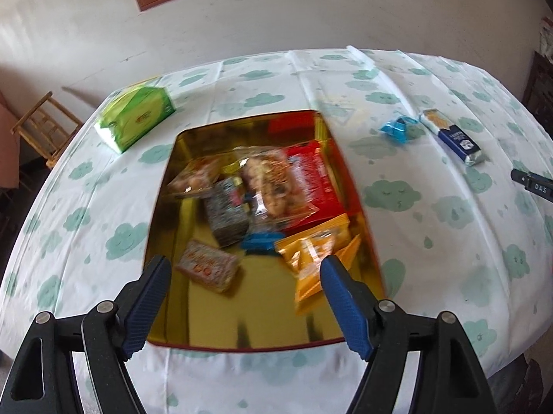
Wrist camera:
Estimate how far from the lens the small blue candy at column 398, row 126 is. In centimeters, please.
26.1 cm
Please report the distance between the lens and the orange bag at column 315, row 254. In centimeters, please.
17.5 cm
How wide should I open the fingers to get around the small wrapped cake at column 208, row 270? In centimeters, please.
3.4 cm
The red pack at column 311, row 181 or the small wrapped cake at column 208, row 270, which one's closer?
the small wrapped cake
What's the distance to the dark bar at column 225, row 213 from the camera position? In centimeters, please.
21.6 cm
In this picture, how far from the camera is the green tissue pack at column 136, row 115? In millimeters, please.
364 mm
